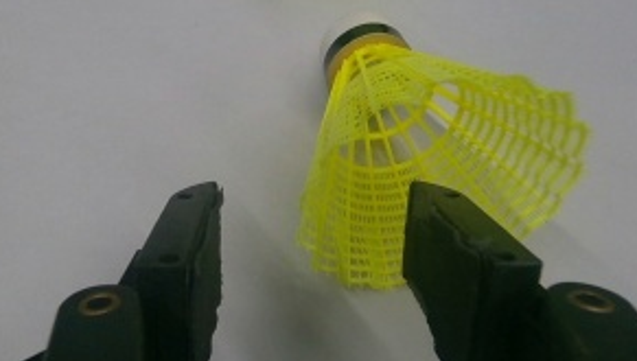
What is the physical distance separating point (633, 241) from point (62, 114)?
0.581 feet

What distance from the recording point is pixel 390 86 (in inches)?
4.16

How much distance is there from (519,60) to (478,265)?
129 mm

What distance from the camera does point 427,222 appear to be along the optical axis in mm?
89

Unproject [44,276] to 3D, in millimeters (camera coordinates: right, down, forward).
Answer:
(-73, 26, 119)

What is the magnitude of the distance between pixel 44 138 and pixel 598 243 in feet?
0.551

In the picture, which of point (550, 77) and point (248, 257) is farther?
point (550, 77)

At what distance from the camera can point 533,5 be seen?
0.195m

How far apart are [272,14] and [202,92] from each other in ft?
0.147

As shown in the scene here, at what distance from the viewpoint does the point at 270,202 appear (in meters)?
0.139

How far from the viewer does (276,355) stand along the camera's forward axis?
11.8 centimetres

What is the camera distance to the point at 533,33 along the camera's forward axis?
0.613ft

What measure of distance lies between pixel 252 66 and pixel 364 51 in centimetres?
6.2

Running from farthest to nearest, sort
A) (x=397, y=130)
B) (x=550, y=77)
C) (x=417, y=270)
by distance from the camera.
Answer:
1. (x=550, y=77)
2. (x=397, y=130)
3. (x=417, y=270)

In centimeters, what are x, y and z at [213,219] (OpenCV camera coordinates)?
(-2.0, 0.7, 8.8)

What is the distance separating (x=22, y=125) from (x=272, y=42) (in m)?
0.088

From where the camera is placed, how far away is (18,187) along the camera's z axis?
0.430 feet

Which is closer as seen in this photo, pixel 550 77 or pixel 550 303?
pixel 550 303

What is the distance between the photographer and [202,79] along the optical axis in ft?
0.519

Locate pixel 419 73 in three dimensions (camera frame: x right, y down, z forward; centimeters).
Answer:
(2.1, -2.2, 10.3)

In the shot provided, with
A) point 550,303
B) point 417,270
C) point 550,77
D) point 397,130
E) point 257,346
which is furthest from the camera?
point 550,77

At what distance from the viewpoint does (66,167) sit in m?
0.136
